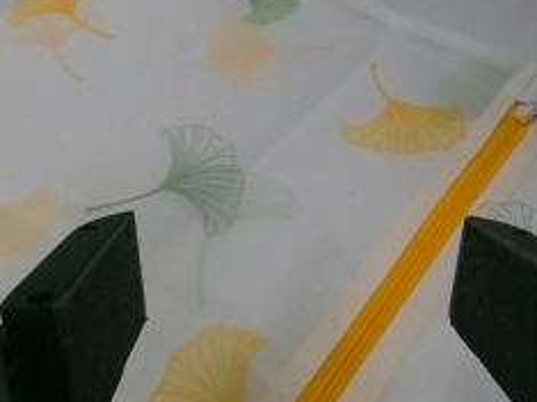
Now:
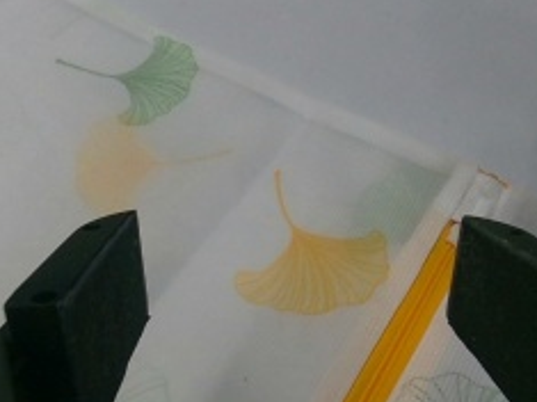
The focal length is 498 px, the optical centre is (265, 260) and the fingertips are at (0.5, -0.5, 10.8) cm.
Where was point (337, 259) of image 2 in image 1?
[424, 120]
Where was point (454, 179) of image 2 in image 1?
[519, 75]
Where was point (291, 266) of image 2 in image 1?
[387, 122]
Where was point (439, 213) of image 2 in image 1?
[507, 96]
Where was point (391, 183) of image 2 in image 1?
[468, 76]
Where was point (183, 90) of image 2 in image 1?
[294, 4]
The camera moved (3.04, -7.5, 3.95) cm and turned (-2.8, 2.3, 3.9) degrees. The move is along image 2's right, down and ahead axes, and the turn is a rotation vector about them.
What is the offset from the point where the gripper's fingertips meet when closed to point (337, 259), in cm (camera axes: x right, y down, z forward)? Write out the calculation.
In image 1: (424, 120)
Lens distortion: small
With the camera's turn undone = (424, 120) rotated by (2.8, -2.3, -3.9) degrees = (394, 85)
Shift in y = 85 − 259 = -174 px
Pixels from centre = 85 − 260 = -175 px
Depth = (focal length × move down − pixels from centre × move ahead) ÷ shift = (498 × (-7.5) − (-175) × 3.95) ÷ (-174) = (-3735 − (-691.25)) ÷ (-174) = -3043.75 ÷ (-174) = 17.5 cm
Right of the camera = (x − centre x) × depth ÷ focal length = (337 − 265) × 17.5 ÷ 498 = 2.5 cm
Down from the camera = (y − centre y) × depth ÷ focal length = (259 − 260) × 17.5 ÷ 498 = 0.0 cm
From the fingertips = (right, down, depth) − fingertips = (2.5, 0.0, 17.5) − (0.5, -0.5, 10.8) = (2.0, 0.5, 6.7) cm
Between the fingers? no
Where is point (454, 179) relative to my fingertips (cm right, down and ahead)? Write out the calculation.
In image 1: (519, 75)
Lens distortion: small
With the camera's turn undone = (519, 75) rotated by (2.8, -2.3, -3.9) degrees = (485, 34)
Shift in y = 34 − 179 = -145 px
Pixels from centre = 34 − 260 = -226 px
Depth = (focal length × move down − pixels from centre × move ahead) ÷ shift = (498 × (-7.5) − (-226) × 3.95) ÷ (-145) = (-3735 − (-892.7)) ÷ (-145) = -2842.3 ÷ (-145) = 19.6 cm
Right of the camera = (x − centre x) × depth ÷ focal length = (454 − 265) × 19.6 ÷ 498 = 7.4 cm
Down from the camera = (y − centre y) × depth ÷ focal length = (179 − 260) × 19.6 ÷ 498 = -3.2 cm
From the fingertips = (right, down, depth) − fingertips = (7.4, -3.2, 19.6) − (0.5, -0.5, 10.8) = (6.9, -2.7, 8.8) cm
Between the fingers? no
